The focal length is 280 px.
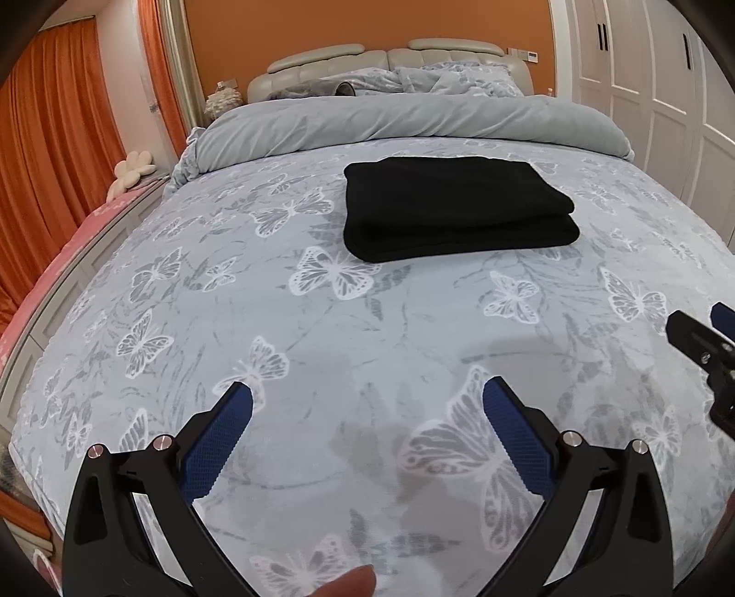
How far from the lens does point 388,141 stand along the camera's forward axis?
2.544 ft

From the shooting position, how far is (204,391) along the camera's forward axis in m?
0.229

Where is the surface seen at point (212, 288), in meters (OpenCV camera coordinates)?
(-0.208, -0.014, 0.345)

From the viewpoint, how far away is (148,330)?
0.992 ft

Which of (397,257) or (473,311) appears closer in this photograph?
(473,311)

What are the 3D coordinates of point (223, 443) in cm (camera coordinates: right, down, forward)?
(-5.0, 5.1, 8.0)

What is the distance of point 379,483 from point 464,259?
0.249 m

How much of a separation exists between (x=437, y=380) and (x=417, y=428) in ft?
0.142

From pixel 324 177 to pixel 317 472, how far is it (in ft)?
1.871

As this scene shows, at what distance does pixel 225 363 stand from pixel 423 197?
0.290 m

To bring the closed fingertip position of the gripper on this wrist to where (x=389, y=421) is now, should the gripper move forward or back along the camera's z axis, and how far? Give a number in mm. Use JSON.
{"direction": "forward", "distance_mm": 63}

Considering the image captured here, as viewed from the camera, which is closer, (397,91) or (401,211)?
(401,211)

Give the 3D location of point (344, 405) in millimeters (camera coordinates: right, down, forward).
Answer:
(-17, 82, 209)

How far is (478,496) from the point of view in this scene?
0.142 metres

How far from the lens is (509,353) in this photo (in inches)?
8.51

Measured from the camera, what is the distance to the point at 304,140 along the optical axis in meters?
0.832

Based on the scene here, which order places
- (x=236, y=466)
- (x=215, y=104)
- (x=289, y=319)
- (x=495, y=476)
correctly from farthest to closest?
(x=215, y=104) → (x=289, y=319) → (x=236, y=466) → (x=495, y=476)

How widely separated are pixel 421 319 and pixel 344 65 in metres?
1.788

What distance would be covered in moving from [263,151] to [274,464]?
984 mm

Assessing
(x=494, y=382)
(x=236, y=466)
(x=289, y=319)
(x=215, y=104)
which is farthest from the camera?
(x=215, y=104)

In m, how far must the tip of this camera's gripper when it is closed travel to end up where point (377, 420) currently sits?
0.086

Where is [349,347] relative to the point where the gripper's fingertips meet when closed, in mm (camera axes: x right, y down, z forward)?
(-14, 8, 118)

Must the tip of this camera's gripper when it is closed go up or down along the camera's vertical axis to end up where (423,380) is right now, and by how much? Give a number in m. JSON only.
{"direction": "down", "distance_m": 0.030}

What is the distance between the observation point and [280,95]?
3.379 ft

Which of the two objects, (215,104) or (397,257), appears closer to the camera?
(397,257)

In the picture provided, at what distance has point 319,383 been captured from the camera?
225 mm

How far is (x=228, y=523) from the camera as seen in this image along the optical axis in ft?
0.460
